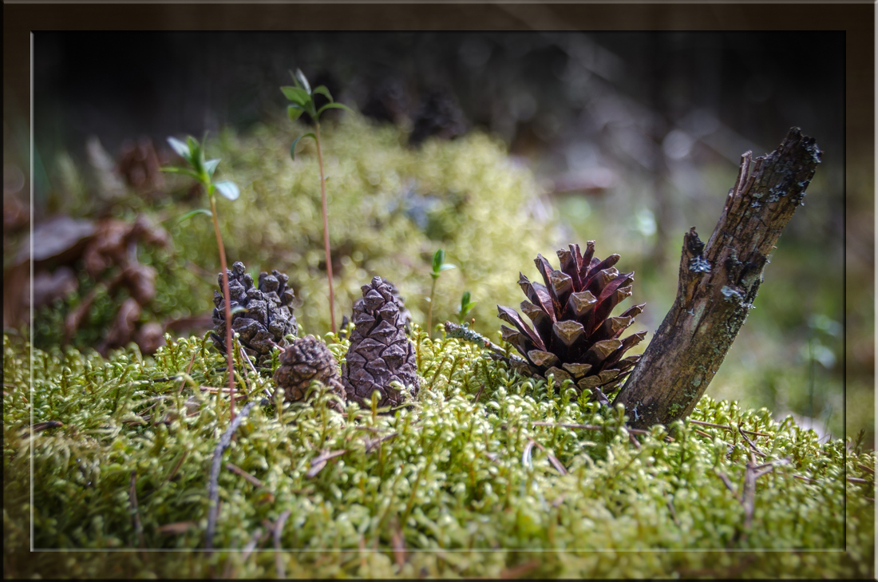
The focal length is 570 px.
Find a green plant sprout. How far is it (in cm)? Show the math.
Position in the image: (211, 188)
Edge pixels: (191, 136), (233, 417)
Apparent size = sqrt((233 - 191)^2 + (417 - 136)^2) = 284 px
True size ≈ 7.5 cm
Distance = focal length * true size / apparent size = 570 * 7.5 / 284 = 15.1 cm
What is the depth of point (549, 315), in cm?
19.4
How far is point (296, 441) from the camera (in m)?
0.162
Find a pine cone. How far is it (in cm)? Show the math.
Position in the image: (576, 321)
Edge pixels: (562, 249), (595, 397)
Apparent size = sqrt((595 - 562)^2 + (397 - 249)^2) = 152 px
True size ≈ 5.1 cm
Distance = focal length * true size / apparent size = 570 * 5.1 / 152 = 19.1 cm
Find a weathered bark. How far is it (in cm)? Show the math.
Position in the image: (719, 285)
Edge pixels: (640, 425), (800, 132)
Apparent size = sqrt((800 - 640)^2 + (425 - 132)^2) = 334 px
True size ≈ 9.9 cm
Distance = focal length * true size / apparent size = 570 * 9.9 / 334 = 16.9 cm
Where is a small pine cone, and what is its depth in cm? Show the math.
Position in the image: (378, 349)
Edge pixels: (378, 276), (378, 405)
Apparent size = 405 - 276 = 129 px
True size ≈ 4.1 cm
Distance = focal length * true size / apparent size = 570 * 4.1 / 129 = 18.1 cm
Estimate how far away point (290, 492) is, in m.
0.147
